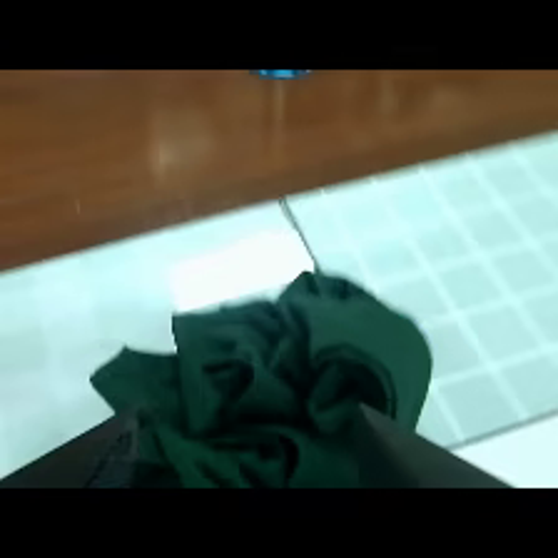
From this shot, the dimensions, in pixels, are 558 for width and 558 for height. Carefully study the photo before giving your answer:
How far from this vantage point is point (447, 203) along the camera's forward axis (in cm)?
53.7

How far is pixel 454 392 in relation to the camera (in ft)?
1.42

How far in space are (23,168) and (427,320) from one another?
1.331ft

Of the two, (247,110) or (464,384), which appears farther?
(247,110)

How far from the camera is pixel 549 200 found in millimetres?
538

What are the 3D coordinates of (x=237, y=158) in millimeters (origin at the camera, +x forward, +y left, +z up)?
(570, 4, 152)

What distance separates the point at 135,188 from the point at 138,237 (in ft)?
0.20

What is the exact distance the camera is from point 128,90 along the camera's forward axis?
2.046 feet

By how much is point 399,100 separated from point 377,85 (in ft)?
0.11

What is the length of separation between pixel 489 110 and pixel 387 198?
0.581 ft

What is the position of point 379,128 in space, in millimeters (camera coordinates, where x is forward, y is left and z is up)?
(593, -143, 189)

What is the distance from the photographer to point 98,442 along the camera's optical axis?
6.25 inches

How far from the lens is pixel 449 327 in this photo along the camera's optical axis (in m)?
0.46

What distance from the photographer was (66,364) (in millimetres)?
446

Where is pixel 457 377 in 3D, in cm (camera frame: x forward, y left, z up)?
(44.0, -16.5, -5.2)

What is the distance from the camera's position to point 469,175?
21.91 inches

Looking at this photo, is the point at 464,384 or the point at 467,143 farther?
the point at 467,143

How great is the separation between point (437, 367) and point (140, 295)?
247 millimetres

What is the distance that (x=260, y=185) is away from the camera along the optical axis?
1.805 feet

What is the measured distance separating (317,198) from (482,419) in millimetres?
246
